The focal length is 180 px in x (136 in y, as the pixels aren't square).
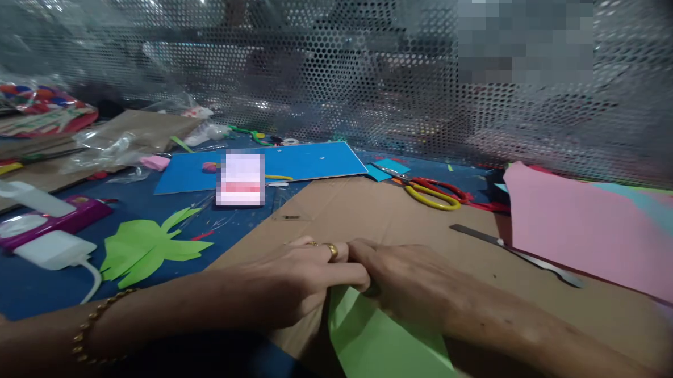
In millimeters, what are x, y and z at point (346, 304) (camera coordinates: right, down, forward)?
(9, 140, 158)

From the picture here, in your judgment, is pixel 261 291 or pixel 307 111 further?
pixel 307 111

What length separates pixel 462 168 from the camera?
19.47 inches

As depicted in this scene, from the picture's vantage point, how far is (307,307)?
138mm

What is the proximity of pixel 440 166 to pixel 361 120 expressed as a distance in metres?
0.259

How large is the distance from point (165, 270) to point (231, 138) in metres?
0.462

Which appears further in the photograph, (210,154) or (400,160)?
(400,160)

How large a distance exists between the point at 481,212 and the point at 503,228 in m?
0.042

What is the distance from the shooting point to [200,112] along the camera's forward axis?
0.449 metres

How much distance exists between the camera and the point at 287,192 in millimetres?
319

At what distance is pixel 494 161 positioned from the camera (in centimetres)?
49.4

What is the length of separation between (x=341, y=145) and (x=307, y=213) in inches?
10.48

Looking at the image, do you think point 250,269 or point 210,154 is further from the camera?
point 210,154

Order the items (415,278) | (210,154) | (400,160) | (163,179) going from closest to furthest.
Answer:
(415,278), (163,179), (210,154), (400,160)

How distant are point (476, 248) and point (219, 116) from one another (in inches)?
30.29

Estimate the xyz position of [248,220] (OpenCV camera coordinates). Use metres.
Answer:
(-0.136, 0.064, 0.254)

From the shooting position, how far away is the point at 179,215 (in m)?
0.237

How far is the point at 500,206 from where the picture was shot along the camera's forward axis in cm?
37.4

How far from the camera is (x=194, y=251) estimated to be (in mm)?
198

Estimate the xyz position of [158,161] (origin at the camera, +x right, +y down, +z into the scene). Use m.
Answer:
(-0.361, -0.076, 0.315)

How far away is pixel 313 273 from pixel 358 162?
0.324 meters

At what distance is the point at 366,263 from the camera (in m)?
0.166

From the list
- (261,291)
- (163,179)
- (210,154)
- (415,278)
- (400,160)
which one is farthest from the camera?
(400,160)
